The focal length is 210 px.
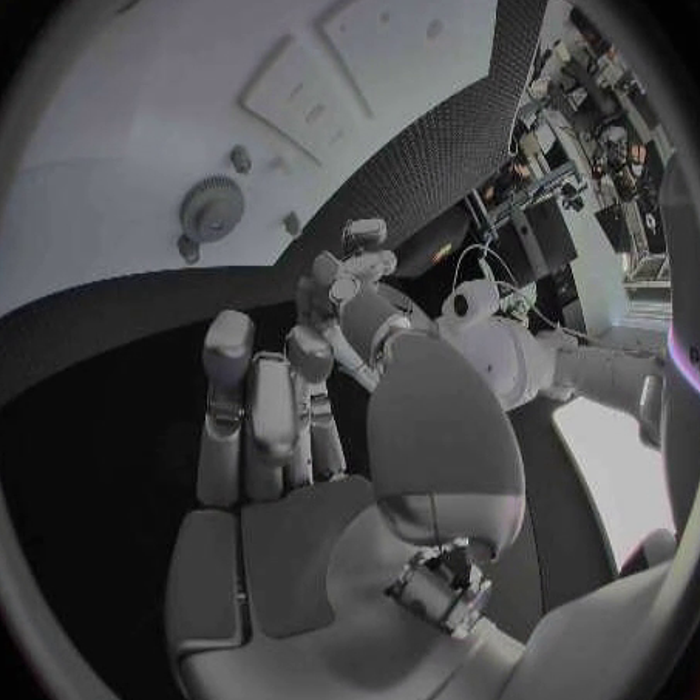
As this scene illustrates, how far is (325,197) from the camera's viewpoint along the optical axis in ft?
0.824

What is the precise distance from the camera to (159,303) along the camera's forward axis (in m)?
0.206

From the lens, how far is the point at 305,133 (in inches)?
5.61

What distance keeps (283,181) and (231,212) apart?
64 mm

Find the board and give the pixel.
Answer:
(105, 127)

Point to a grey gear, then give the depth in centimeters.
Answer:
(210, 209), 13.9 centimeters

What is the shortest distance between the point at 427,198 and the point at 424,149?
18.5cm

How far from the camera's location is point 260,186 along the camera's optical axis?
0.568 feet

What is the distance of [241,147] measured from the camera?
124mm

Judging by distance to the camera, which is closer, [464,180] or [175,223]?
[175,223]

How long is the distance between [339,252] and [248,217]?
10.10 inches

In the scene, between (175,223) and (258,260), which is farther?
(258,260)

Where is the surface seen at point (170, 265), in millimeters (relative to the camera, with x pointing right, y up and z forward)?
(-195, 77, 171)

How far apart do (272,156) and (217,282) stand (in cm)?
18.1

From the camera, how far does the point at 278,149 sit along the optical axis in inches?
5.81

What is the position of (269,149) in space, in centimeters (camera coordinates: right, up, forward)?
(-6.9, 14.0, 14.2)

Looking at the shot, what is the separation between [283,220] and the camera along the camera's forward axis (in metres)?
0.243

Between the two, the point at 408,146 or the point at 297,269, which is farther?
the point at 297,269

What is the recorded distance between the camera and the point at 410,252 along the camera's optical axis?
52.00 inches
